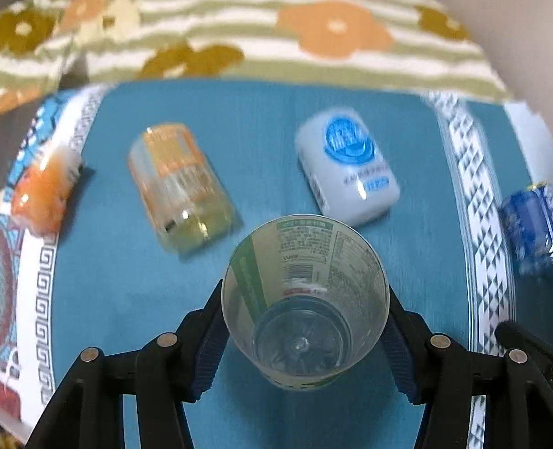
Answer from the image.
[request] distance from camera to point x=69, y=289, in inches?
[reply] 7.9
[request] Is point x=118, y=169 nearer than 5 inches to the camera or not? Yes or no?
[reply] no
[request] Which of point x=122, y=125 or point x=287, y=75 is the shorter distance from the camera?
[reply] point x=122, y=125
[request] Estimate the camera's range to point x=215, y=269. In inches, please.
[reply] 8.3
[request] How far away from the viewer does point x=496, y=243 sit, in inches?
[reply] 8.7
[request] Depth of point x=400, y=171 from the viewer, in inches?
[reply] 9.4
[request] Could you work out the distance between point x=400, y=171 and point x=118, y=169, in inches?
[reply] 10.5
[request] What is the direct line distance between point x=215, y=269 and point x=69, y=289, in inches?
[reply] 5.8
